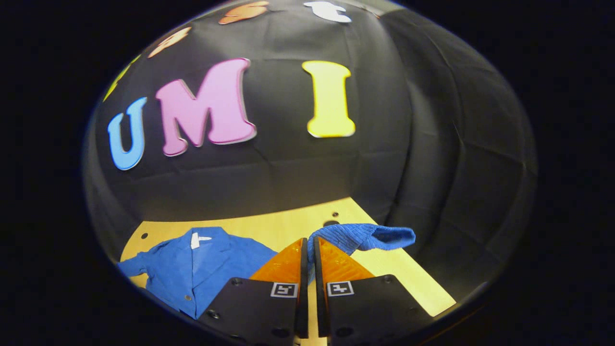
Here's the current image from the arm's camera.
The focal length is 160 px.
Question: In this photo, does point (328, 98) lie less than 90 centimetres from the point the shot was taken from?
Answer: yes

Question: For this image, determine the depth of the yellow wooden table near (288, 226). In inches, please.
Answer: The yellow wooden table near (288, 226) sits about 19.5 inches away.

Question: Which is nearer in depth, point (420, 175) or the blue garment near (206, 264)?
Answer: It's the blue garment near (206, 264).

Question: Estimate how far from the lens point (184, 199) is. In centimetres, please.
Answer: 46.9 centimetres.

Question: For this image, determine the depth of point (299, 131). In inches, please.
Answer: 17.3 inches or so.

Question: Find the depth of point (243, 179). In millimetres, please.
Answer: Point (243, 179) sits about 484 millimetres away.

